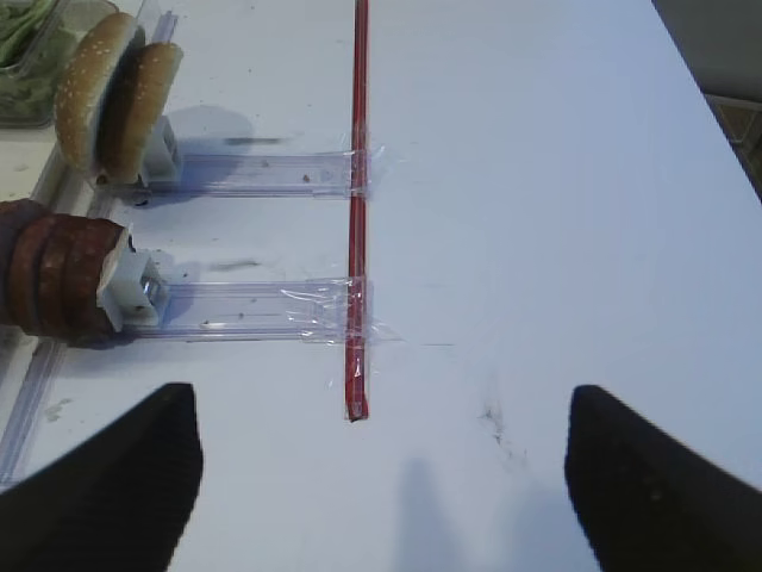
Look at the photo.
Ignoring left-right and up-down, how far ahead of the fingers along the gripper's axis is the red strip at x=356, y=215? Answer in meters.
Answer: 0.270 m
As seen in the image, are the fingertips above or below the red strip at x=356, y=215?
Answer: Below
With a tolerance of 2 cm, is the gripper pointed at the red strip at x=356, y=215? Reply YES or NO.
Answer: NO
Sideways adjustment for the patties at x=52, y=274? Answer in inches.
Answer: Left by 6.2 in
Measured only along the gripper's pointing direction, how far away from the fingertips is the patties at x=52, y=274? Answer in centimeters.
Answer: 16.3 cm
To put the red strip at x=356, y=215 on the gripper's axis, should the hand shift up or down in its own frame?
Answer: Down
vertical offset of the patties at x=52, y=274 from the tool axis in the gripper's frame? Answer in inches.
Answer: Down by 1.3 in
